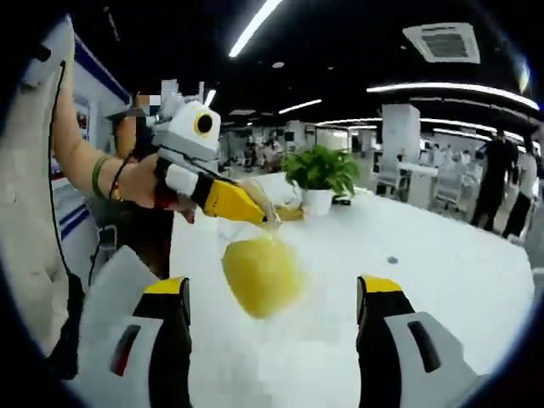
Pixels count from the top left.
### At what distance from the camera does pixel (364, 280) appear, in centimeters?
8.8

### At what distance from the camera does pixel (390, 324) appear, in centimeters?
4.7

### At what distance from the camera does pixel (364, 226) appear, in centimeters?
67.5

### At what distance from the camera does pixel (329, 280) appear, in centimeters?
41.2

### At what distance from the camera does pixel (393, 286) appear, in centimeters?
7.3

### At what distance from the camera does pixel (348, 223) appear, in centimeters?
72.2

